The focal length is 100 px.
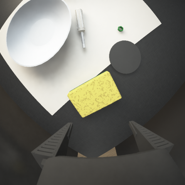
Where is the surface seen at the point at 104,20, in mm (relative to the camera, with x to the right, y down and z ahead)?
(29, -180, 204)

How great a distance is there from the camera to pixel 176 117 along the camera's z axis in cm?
39.3

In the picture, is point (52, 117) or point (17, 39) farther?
point (52, 117)

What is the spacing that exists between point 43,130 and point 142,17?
1.987 ft

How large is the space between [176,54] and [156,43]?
8.7 centimetres

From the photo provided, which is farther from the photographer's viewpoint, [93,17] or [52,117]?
[52,117]

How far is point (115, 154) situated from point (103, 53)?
6.091ft

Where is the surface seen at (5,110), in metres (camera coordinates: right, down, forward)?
(-0.391, 0.081, 0.321)

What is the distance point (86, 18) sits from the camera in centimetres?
20.2

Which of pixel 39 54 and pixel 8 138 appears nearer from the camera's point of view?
pixel 39 54

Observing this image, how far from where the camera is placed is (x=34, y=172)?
0.236 meters

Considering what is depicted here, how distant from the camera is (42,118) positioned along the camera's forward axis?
0.289 metres

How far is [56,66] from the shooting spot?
0.239 m

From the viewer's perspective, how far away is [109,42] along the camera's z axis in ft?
0.729

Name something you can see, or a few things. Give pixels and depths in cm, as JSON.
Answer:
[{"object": "screwdriver", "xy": [80, 25], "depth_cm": 19.3}, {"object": "sponge", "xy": [94, 94], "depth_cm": 23.3}, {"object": "bowl", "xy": [38, 31], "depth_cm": 20.4}, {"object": "coaster", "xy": [125, 57], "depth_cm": 22.9}, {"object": "nut", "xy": [121, 27], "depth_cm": 20.6}]

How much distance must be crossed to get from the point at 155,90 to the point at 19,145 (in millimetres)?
522

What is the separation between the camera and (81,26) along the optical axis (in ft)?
0.636

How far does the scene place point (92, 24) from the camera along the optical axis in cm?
20.8
